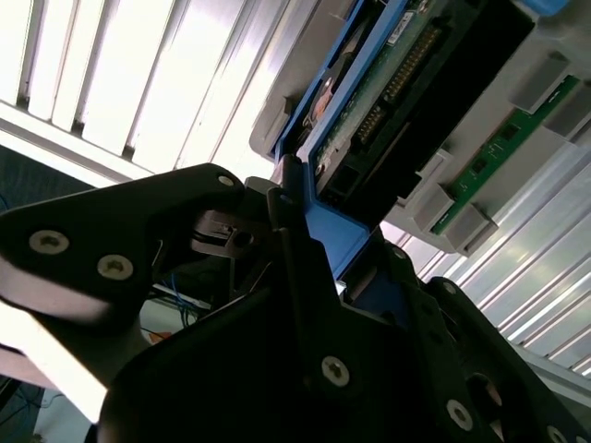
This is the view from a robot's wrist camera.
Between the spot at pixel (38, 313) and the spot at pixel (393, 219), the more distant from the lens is the spot at pixel (393, 219).
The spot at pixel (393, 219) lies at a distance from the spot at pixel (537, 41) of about 15cm.
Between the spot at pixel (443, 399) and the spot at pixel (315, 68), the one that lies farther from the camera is the spot at pixel (315, 68).
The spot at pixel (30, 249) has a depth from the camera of 7cm.
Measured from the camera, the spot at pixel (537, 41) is 23cm away.
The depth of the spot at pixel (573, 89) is 25cm.
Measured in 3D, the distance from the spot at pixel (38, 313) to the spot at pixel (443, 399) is 8cm.
